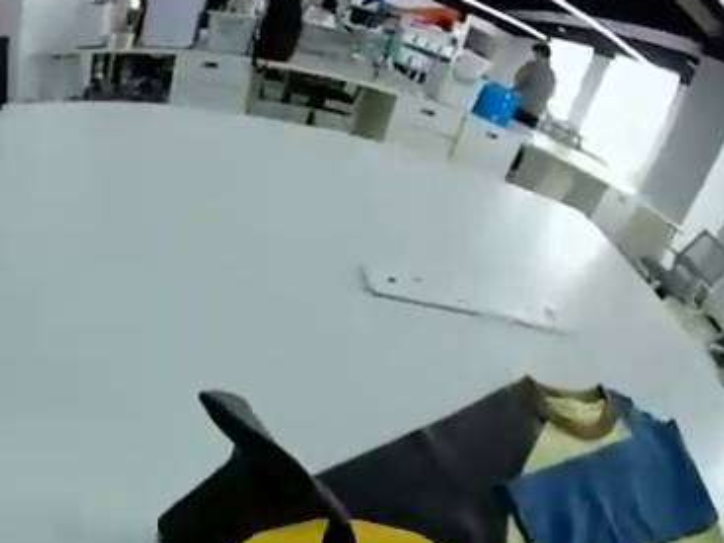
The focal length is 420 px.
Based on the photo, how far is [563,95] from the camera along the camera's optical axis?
5.470 metres

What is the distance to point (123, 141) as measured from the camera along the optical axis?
59.4 cm

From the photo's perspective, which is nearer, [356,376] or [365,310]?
[356,376]

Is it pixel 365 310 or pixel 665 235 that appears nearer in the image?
pixel 365 310

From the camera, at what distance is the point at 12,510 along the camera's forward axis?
0.142 metres

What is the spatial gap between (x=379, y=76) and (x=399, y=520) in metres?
2.754

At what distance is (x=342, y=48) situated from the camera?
3083 millimetres

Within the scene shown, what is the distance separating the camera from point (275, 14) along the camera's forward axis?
182.3 centimetres

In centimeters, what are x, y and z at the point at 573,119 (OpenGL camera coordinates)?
(313.2, 237.9, -541.1)

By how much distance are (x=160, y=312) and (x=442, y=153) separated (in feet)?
7.313

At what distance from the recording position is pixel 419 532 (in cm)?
21.7

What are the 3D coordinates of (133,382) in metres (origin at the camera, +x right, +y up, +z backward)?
(-0.157, -0.071, -0.248)

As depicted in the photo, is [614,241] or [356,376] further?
[614,241]

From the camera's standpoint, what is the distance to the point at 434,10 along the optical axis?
5653 millimetres

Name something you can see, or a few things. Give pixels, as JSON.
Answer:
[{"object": "grey sleeve", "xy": [277, 468]}]

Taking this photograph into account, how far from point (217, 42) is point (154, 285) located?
2076 millimetres

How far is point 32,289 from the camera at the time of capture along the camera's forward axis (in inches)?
11.14

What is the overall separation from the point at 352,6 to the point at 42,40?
4.811m
